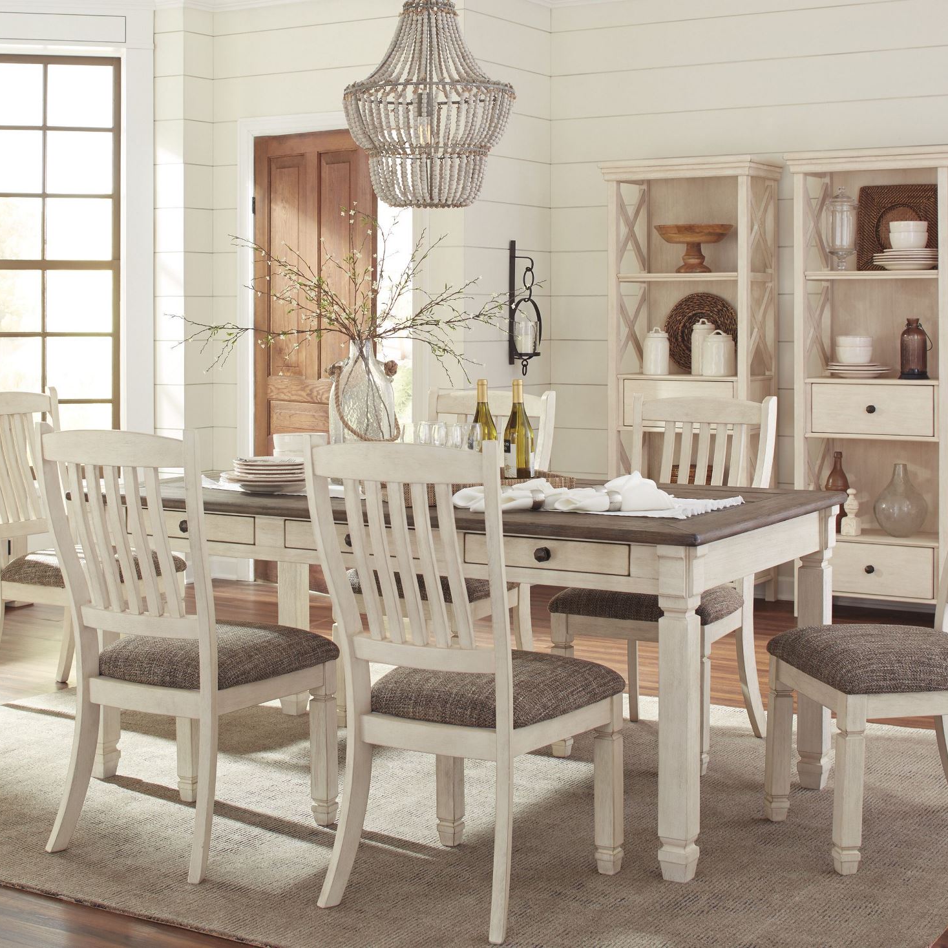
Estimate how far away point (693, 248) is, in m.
6.375
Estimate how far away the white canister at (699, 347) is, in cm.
636.7
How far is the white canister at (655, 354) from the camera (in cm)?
645.3
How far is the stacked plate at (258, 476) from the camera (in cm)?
385.2
